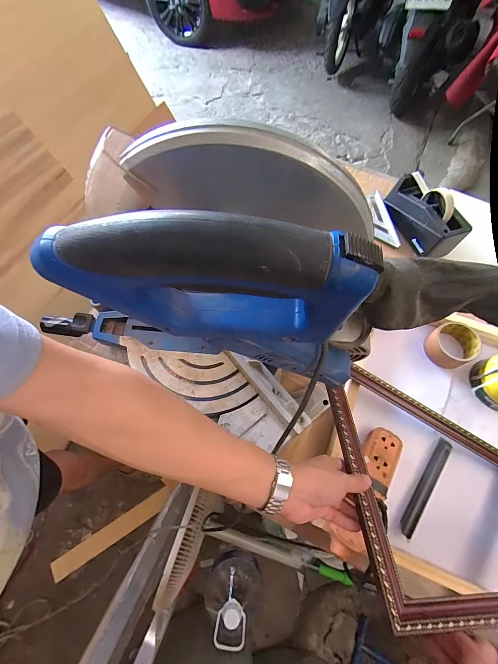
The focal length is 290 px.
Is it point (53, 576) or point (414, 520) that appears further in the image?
point (53, 576)

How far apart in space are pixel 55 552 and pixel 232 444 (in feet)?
4.000

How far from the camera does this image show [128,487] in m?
1.164

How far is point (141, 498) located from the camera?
3.775ft

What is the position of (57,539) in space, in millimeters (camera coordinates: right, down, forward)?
(-706, 764, 1068)

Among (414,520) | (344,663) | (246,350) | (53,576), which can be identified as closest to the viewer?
(246,350)

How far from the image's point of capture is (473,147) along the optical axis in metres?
2.056

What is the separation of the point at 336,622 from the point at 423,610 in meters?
0.964

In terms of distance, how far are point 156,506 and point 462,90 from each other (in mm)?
2991

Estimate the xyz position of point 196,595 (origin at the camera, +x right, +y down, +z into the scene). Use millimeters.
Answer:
(-183, 914, 1006)

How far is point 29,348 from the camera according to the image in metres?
0.211

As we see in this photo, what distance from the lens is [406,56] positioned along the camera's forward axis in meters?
1.905

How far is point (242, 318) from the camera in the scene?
22.6 cm

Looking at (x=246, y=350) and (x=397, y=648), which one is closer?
(x=246, y=350)

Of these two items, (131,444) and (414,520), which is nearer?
(131,444)

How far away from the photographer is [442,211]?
64.4cm

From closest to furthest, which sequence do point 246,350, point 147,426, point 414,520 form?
point 147,426
point 246,350
point 414,520

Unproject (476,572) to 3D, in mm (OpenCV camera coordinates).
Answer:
(347, 367, 442)

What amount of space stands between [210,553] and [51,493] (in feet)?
2.281

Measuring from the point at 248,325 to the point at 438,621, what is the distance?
379 mm

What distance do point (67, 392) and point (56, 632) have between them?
1374 millimetres

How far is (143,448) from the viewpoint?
0.276 metres

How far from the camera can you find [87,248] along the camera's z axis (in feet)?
0.505
